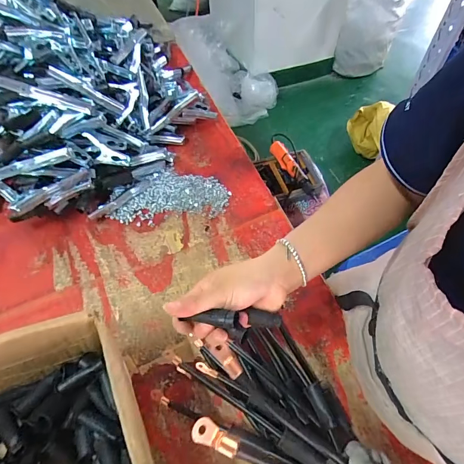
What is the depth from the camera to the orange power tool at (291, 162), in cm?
112.2
